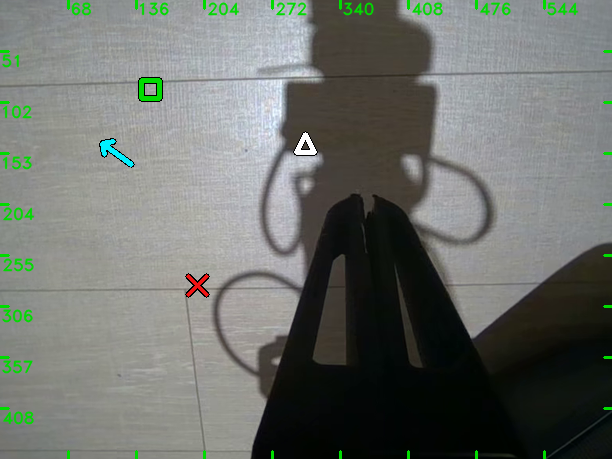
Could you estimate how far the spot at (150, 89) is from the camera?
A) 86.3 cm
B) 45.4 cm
B)
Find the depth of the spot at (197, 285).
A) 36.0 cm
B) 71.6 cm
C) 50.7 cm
C)
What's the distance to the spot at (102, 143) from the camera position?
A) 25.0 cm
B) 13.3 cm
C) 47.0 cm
C)
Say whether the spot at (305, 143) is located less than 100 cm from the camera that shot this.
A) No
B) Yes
B)
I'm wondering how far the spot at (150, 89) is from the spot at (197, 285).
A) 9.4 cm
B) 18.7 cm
B)
